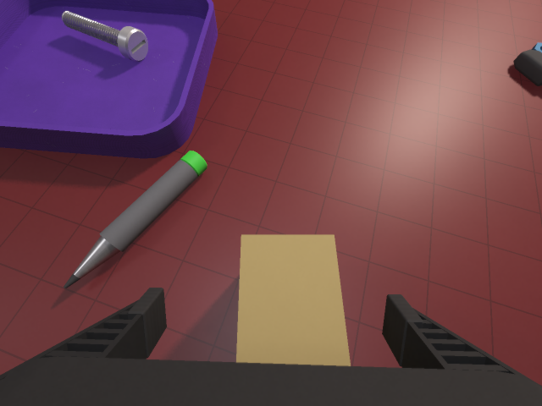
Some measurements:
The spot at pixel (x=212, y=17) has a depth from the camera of 21.8 centimeters.
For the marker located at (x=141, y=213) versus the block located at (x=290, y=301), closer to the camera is the block.
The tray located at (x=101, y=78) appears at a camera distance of 20.5 centimeters.
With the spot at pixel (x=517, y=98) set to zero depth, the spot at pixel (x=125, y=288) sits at -7.4 centimeters.
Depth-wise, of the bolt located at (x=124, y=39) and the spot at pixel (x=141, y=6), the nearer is the bolt located at (x=124, y=39).
